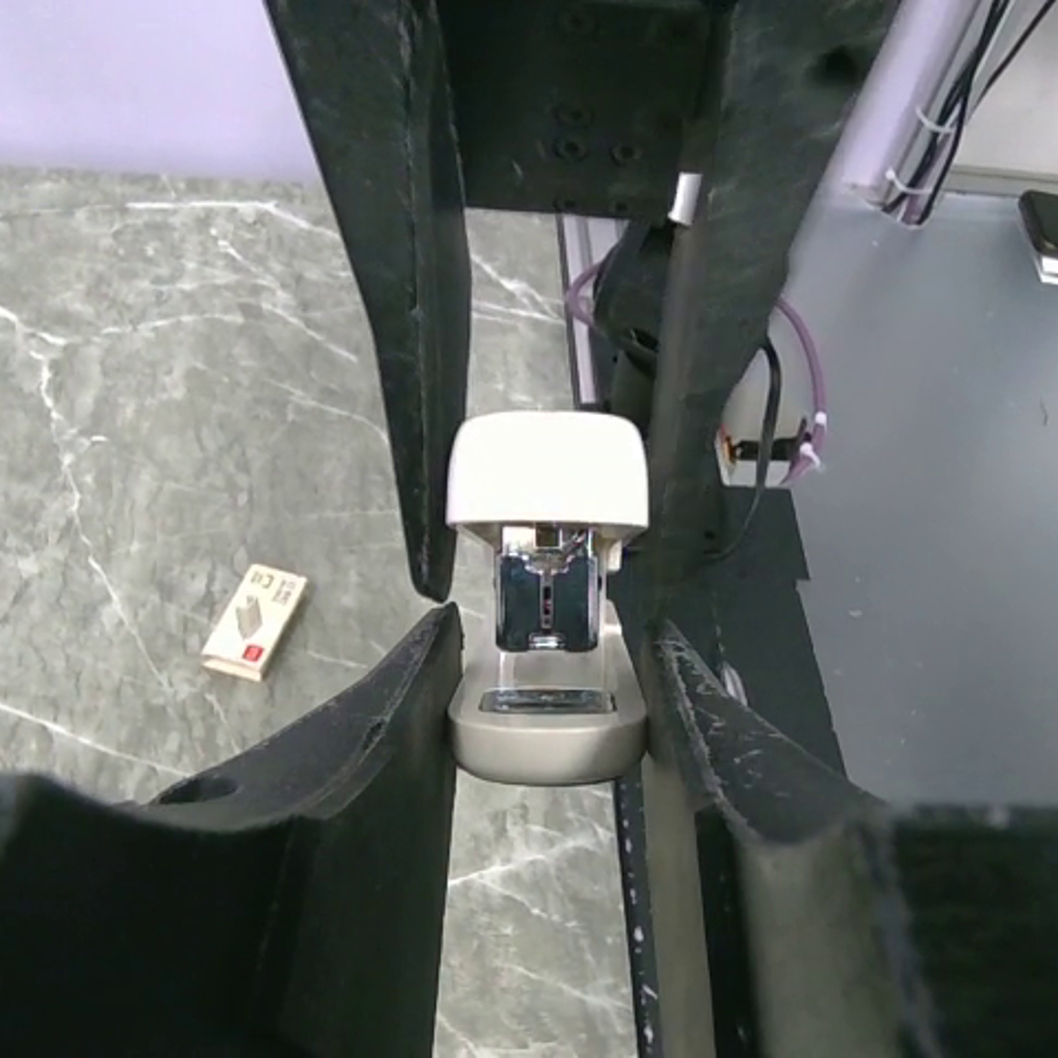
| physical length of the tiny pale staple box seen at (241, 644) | 5.6 cm. |
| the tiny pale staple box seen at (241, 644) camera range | 41.5 cm. |
